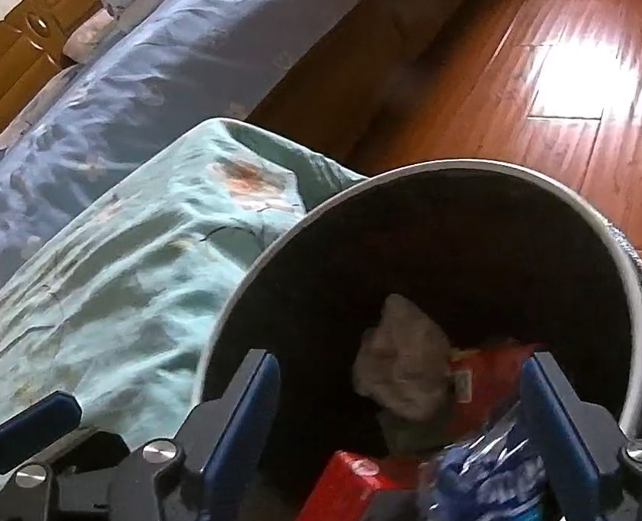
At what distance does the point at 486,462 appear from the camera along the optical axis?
150 mm

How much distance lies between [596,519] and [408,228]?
0.181 m

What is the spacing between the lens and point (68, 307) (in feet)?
1.050

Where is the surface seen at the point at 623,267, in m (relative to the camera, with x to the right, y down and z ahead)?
(0.095, 0.003, 0.129)

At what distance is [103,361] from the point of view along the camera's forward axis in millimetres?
247

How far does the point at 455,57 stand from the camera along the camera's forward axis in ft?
3.663

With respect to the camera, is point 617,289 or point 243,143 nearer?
point 617,289

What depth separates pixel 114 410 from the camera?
0.693 ft

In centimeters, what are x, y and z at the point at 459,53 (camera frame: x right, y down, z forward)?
(35.0, -54.3, 112.3)

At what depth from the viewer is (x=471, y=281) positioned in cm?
23.2

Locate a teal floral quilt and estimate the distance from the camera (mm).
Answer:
(140, 278), 265 mm

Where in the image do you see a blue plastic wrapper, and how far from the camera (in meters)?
[494, 485], 0.144 meters

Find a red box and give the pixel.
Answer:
[355, 496]

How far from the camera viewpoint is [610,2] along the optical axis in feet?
3.133

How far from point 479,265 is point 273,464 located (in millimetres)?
143

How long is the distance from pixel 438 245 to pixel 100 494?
194 mm

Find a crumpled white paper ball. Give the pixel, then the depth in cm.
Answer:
(402, 358), 25.7 cm

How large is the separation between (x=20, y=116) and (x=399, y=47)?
172.6cm

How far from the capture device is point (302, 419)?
0.246m

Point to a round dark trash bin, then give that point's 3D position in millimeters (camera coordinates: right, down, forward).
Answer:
[611,252], at (95, -2, 135)

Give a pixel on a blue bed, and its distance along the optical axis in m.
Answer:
(248, 17), 0.706 m

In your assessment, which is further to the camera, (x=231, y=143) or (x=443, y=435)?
(x=231, y=143)

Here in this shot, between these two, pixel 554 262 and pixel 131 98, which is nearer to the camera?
pixel 554 262
